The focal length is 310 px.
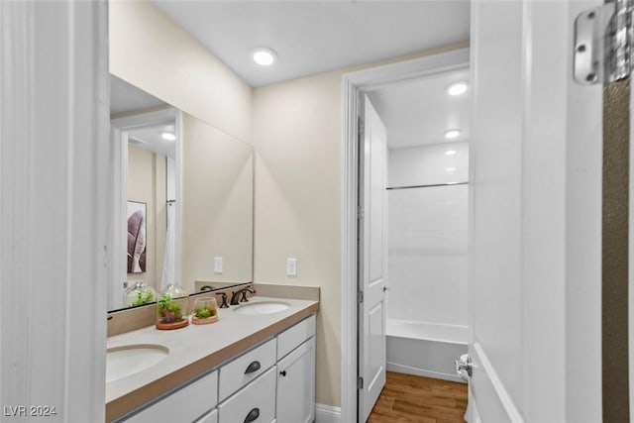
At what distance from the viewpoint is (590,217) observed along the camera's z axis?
1.11 ft

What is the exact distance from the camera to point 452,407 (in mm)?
2377

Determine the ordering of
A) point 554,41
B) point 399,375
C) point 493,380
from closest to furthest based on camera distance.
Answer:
point 554,41
point 493,380
point 399,375

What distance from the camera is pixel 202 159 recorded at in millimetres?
1994

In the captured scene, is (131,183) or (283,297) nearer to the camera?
(131,183)

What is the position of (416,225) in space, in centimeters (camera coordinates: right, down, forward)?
(122, 17, 382)

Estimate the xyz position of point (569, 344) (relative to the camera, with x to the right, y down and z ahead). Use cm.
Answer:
(29, 15, 35)

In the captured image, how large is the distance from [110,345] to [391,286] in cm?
318

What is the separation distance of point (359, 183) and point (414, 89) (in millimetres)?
864

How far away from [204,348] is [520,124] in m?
1.25

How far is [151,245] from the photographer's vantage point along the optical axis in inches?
64.6

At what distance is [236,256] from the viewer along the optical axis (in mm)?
2176

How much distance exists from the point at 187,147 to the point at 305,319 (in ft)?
4.22

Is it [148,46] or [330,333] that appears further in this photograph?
[330,333]

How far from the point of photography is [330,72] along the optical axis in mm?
2154

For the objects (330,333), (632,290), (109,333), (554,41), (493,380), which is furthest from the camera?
(330,333)

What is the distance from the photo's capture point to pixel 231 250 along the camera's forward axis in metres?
2.15

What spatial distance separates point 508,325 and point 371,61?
1.90 meters

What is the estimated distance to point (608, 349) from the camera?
330mm

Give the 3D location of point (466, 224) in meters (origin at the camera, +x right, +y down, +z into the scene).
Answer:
(1.73, 0.15, 3.59)

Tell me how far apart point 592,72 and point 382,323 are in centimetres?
255

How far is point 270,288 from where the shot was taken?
223 cm

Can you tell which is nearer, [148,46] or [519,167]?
[519,167]
